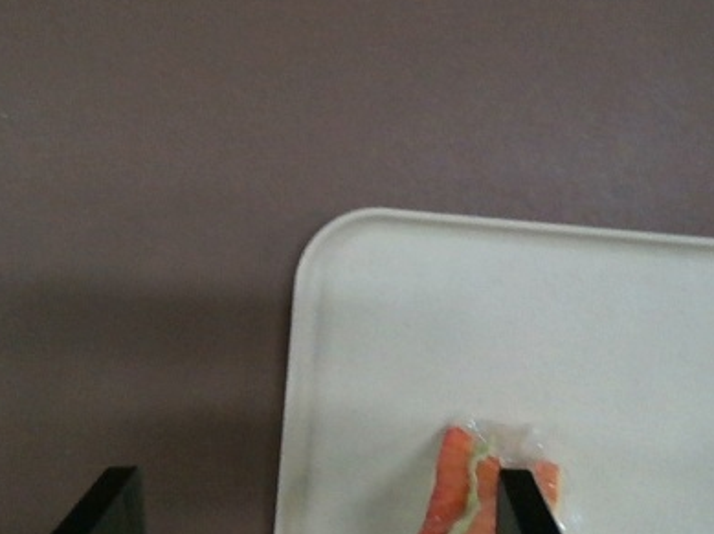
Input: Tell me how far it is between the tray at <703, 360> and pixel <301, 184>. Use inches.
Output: 7.4 inches
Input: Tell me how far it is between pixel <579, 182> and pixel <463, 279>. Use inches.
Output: 2.6 inches
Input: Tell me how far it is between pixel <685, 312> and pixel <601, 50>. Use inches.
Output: 4.6 inches
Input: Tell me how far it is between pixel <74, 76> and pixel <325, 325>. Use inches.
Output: 6.0 inches
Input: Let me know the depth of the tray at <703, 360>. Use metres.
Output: 0.302 metres
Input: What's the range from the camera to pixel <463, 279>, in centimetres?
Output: 30.2 centimetres
